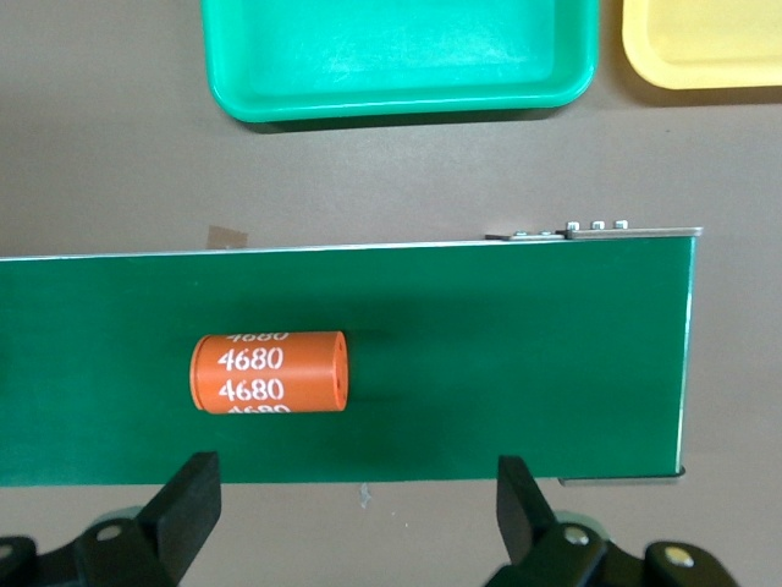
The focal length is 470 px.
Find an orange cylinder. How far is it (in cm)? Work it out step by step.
Position in the image: (270, 373)
Edge pixels: (189, 376), (347, 371)
Size in the image = sqrt((347 - 189)**2 + (376 - 371)**2) = 158 px
Real size ~ 8.1 cm
Depth = focal length * real size / size in the image = 470 * 8.1 / 158 = 24.1 cm
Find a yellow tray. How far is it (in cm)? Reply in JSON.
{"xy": [701, 43], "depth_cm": 31.5}
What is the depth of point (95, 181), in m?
0.345
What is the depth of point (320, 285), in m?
0.280
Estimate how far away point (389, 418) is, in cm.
29.1
